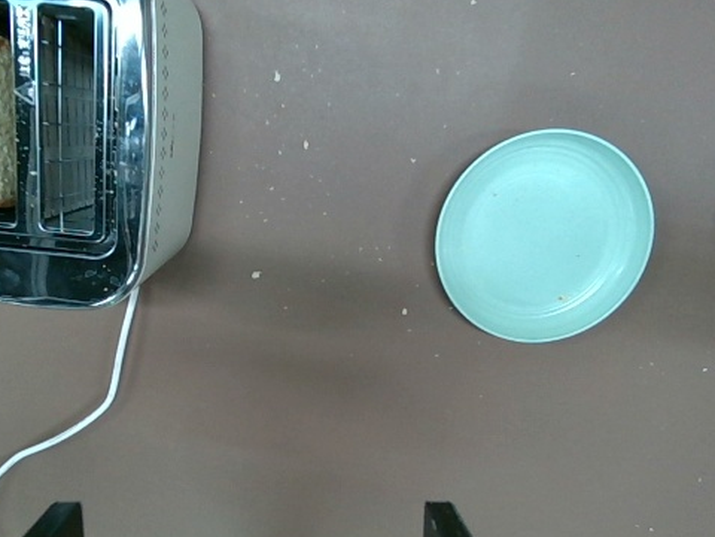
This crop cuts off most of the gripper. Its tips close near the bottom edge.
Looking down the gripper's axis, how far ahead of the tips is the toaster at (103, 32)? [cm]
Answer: The forward offset of the toaster at (103, 32) from the gripper's fingertips along the gripper's pointing direction is 20.0 centimeters.
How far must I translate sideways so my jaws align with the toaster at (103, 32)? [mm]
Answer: For the fingers to line up with the toaster at (103, 32), the hand should shift 104 millimeters left.
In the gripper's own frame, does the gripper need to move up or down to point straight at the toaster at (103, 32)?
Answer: In the tool frame, pointing straight at the toaster at (103, 32) requires the gripper to move up.
